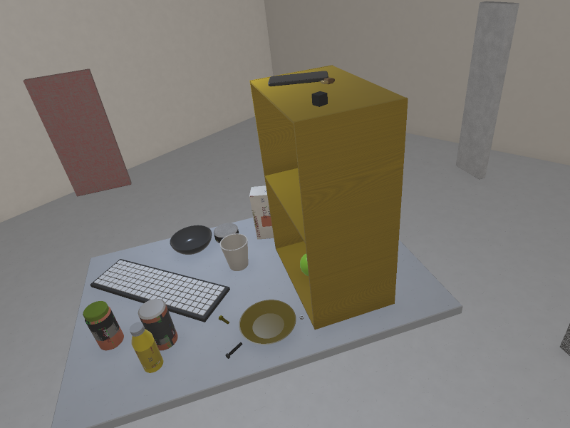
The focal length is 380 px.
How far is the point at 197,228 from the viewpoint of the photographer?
1351mm

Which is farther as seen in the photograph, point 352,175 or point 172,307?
point 172,307

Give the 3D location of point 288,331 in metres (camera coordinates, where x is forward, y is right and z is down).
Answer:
(0.948, 0.010, 0.290)

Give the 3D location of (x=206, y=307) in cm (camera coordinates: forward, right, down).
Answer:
(105.0, -21.4, 25.5)

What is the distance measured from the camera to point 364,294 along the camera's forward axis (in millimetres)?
956

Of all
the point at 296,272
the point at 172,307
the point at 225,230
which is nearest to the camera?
the point at 172,307

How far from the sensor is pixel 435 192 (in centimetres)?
276.5

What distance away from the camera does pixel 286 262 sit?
1188mm

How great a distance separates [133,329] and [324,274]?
1.462 feet

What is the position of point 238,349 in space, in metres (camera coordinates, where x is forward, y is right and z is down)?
(0.942, -0.115, 0.332)

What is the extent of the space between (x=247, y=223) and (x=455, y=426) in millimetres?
1070

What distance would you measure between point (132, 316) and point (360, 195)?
2.382ft

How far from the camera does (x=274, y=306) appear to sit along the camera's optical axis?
40.51 inches

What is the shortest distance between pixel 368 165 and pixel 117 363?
0.77 metres

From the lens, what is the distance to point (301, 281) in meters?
1.11

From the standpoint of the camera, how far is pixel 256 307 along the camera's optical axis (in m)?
1.03

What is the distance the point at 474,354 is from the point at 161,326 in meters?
1.37

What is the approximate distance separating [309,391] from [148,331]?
3.081 feet

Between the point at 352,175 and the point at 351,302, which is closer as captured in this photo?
the point at 352,175

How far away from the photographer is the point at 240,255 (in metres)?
1.15

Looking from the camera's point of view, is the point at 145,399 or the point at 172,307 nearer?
the point at 145,399

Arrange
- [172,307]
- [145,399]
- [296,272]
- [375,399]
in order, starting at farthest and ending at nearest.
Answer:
[375,399] → [296,272] → [172,307] → [145,399]

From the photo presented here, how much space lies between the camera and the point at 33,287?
7.734 feet
